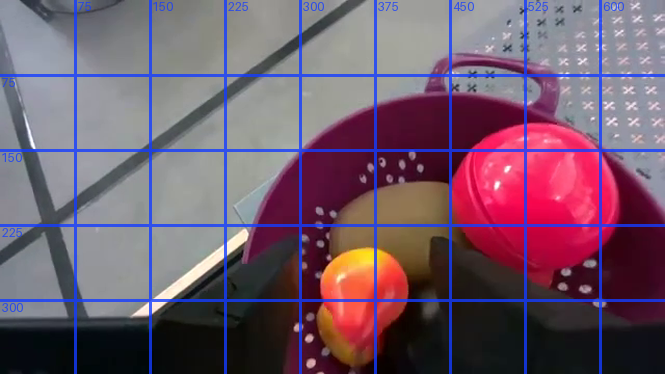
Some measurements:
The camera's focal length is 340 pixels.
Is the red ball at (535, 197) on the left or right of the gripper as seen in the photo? Going by the photo, right.
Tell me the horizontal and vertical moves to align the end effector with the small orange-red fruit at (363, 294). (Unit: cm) That's 0.1 cm left and 1.6 cm down.
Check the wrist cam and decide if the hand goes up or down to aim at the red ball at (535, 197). Head up to aim at the red ball at (535, 197).
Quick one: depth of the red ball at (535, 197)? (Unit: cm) About 10.8 cm.
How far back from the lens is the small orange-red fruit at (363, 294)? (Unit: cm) 11.2 cm, roughly.
